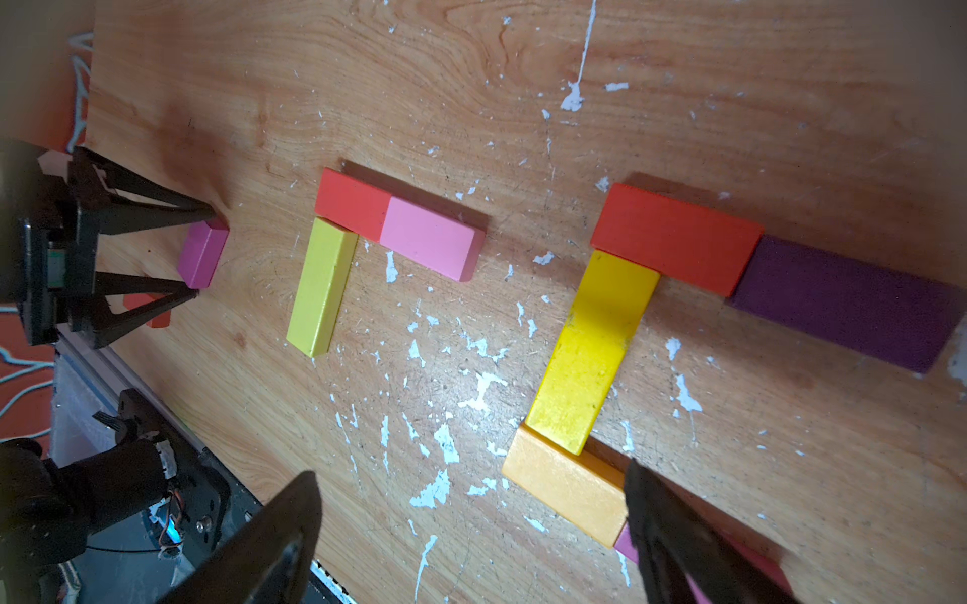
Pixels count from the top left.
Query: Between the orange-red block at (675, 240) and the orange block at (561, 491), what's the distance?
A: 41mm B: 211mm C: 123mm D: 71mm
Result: C
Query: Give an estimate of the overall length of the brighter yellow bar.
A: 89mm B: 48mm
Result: A
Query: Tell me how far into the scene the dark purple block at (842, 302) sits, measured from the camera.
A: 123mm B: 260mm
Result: A
